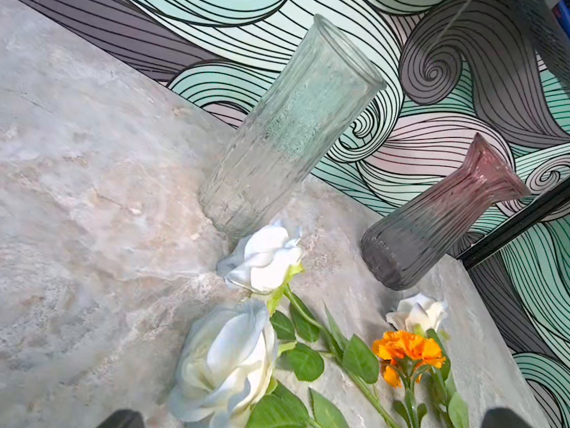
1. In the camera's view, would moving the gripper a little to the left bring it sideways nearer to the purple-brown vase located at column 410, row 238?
No
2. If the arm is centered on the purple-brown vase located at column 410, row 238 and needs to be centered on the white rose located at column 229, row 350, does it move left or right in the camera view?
Left
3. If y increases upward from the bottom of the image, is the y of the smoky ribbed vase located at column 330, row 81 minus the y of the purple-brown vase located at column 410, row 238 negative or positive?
Positive
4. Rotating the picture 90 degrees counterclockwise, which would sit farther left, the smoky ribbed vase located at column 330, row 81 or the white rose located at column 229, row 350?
The smoky ribbed vase
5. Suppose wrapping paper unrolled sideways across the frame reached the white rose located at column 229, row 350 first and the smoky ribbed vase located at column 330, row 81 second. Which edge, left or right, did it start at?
Left
